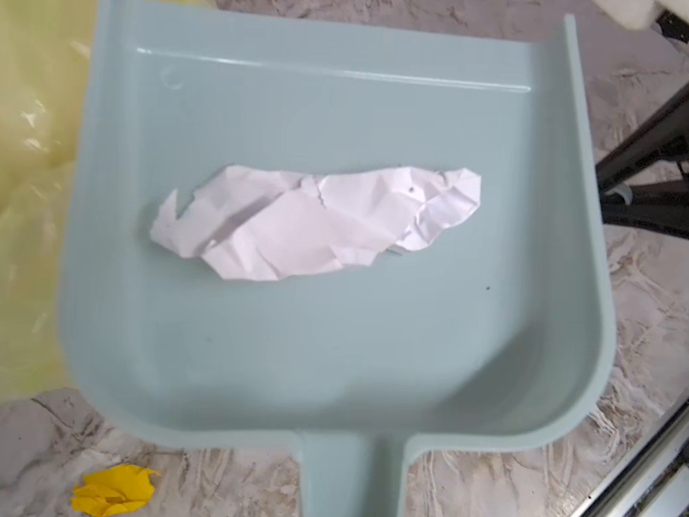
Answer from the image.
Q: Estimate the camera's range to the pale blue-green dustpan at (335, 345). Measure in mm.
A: Approx. 117mm
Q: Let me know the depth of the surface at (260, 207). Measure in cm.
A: Approx. 12.3cm
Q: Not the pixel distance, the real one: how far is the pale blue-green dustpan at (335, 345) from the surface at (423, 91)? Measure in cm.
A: Approx. 7.4cm
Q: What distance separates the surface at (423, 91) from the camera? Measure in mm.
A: Approx. 138mm
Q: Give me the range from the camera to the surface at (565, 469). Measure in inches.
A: Approx. 14.6in
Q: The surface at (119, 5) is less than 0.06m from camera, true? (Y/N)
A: N
